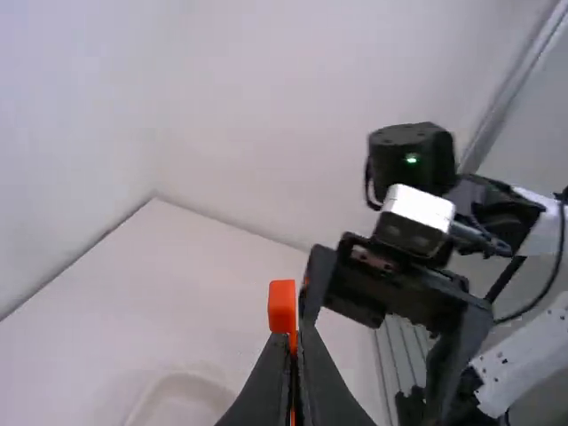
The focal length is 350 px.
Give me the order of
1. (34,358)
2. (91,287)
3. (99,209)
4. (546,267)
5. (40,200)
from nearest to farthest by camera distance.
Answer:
(34,358) < (40,200) < (91,287) < (99,209) < (546,267)

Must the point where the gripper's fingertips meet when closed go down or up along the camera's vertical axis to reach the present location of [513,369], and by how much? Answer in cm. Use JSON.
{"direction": "down", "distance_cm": 16.5}

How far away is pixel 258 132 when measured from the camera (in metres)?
0.926

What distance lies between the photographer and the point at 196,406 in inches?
20.63

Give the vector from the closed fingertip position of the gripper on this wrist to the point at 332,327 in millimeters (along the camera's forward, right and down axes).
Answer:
(703, 93, 221)

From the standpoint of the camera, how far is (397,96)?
2.796 ft

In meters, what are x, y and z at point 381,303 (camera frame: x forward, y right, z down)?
(0.277, 0.072, 0.069)

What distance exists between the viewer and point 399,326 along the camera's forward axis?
0.826m

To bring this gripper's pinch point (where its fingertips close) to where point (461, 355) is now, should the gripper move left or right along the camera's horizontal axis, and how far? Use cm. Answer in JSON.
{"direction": "right", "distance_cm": 10.6}

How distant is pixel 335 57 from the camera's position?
828 millimetres

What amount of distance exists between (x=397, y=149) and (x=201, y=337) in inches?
20.71

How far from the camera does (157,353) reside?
1.920 feet

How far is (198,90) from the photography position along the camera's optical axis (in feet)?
2.927

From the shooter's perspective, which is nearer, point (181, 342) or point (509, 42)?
point (181, 342)

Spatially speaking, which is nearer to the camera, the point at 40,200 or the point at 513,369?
the point at 513,369

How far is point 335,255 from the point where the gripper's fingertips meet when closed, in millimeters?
161

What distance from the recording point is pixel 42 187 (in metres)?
0.560

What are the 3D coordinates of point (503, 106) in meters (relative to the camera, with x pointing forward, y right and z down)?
(0.803, 0.496, -0.256)

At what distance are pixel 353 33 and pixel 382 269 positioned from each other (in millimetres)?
718

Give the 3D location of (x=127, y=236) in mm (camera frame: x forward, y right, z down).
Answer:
(830, -395, 49)

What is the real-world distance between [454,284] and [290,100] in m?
0.729

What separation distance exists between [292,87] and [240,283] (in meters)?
0.501

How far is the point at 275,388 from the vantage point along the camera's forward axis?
0.202 ft

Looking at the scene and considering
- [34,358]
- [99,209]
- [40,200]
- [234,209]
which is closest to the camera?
[34,358]

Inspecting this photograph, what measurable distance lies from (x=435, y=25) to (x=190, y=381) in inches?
34.44

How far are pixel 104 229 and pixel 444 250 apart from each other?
78.5 cm

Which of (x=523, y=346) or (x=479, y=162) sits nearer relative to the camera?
(x=523, y=346)
